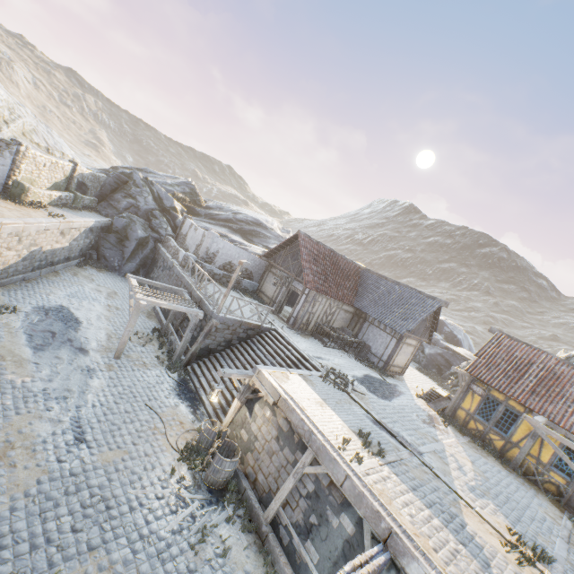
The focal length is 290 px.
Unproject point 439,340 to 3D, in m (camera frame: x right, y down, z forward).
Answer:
(15.89, 5.58, 30.00)

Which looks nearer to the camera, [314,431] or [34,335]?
[314,431]

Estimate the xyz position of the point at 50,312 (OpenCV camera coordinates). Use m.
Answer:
(-11.44, 1.24, 13.89)

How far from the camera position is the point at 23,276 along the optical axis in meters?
15.3

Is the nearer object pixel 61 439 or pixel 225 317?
pixel 61 439

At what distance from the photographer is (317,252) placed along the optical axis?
66.8ft

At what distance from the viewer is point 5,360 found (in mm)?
10039

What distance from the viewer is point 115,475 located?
26.6 feet

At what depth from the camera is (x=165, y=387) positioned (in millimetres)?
12719

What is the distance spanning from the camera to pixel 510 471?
43.7 feet

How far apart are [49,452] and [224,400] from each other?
20.5 ft

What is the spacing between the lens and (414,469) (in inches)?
369

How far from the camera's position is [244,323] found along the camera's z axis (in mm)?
15672

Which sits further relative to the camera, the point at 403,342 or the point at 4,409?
the point at 403,342

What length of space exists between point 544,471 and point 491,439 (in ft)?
7.11

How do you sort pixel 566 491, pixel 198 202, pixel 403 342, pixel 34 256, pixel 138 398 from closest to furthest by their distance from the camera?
1. pixel 138 398
2. pixel 566 491
3. pixel 34 256
4. pixel 403 342
5. pixel 198 202

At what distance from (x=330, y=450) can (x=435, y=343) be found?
26392 mm

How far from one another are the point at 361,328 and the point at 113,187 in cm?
2495

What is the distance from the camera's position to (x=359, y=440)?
31.2 ft

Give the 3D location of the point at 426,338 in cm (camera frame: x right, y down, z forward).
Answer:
(1024, 378, 2106)

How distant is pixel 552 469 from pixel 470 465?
4.64m

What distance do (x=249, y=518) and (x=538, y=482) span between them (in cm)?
1330

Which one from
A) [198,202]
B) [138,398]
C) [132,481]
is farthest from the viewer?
[198,202]
